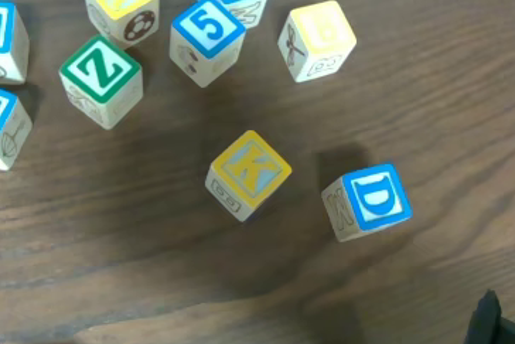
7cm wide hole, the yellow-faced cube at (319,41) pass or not Yes
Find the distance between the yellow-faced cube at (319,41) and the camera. Around 25.3cm
